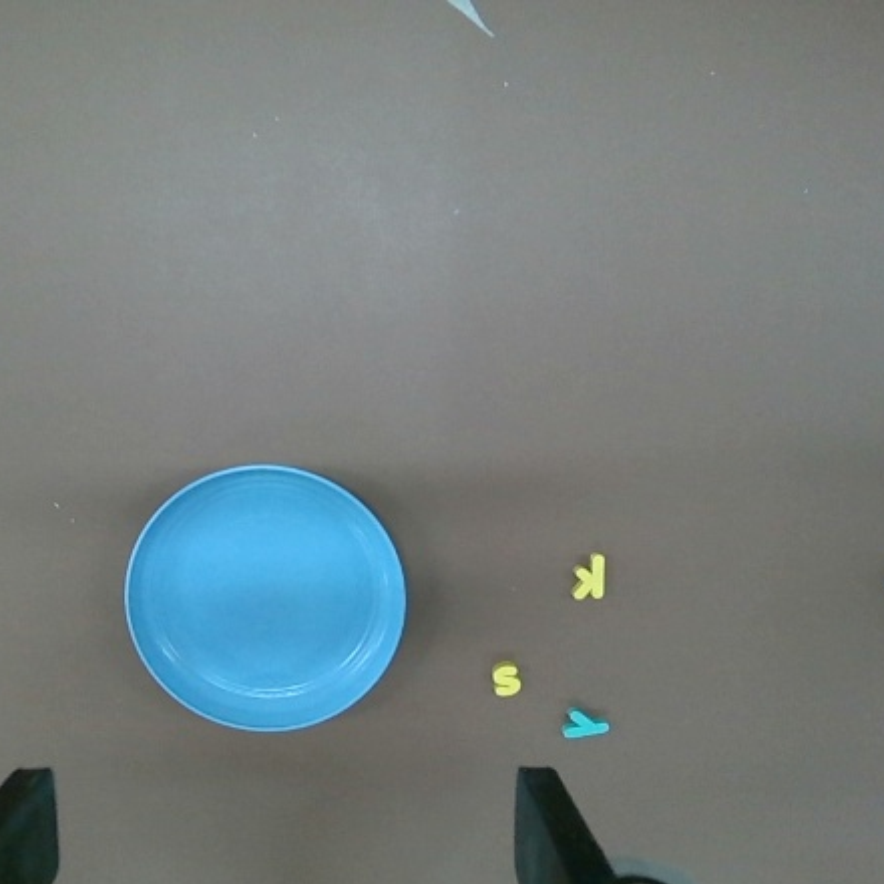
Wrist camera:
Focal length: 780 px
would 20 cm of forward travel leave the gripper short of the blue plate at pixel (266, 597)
Yep
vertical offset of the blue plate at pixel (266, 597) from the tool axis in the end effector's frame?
Down 5.1 cm
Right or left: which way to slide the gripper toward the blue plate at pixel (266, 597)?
Left
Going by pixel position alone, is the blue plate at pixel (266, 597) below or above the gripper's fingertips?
Above
